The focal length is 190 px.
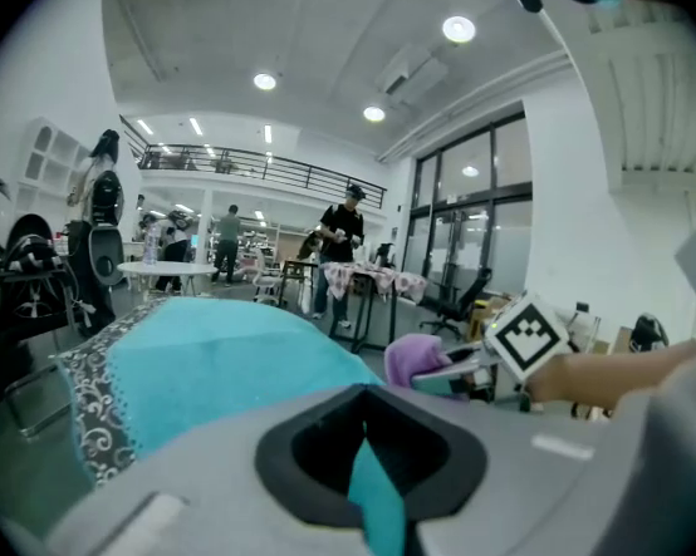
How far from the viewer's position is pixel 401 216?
533.7 cm

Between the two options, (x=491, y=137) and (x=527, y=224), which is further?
(x=491, y=137)

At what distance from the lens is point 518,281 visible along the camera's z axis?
2603 millimetres

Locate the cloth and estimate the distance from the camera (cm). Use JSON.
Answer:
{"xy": [420, 355], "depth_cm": 23.0}

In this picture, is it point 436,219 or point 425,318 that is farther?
point 436,219

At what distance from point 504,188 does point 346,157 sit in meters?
4.710

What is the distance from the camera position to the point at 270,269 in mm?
3119

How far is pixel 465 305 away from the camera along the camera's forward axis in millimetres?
2317

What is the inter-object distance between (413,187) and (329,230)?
435.5 cm

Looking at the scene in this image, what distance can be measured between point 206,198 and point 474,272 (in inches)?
264.13

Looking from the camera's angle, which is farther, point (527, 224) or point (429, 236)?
point (429, 236)

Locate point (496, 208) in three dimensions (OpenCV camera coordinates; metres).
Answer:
(2.961, -1.447, 3.097)

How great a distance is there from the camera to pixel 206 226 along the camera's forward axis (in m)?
4.371

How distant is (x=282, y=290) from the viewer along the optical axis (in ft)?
8.689

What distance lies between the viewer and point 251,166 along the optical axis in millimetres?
4755

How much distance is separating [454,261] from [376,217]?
2.981 metres

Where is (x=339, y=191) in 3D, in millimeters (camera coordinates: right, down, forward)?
(-268, -2705, 5663)

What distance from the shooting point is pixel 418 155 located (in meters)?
4.948

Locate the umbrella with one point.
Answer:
(211, 349)
